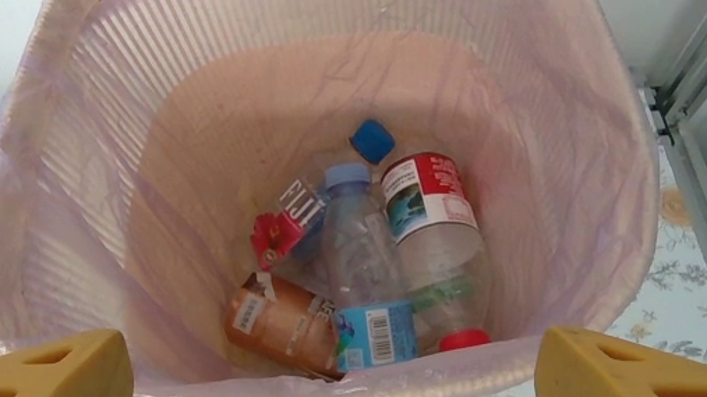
Which way to the bottle at (374, 311) from the tool tip, left or right?
right
What advance is still needed to bring the fingertips level with the blue cap at (374, 142) (centimetres)? Roughly is fine.
31
Is the bin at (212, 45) less than 19 cm from where the fingers end?
nope
How far does the hand need to go straight ahead to be even with the bottle at (374, 311) (centimetres)? Roughly is fine.
20
In this wrist-cam shot, is the blue cap at (374, 142) right of the fingers?
yep
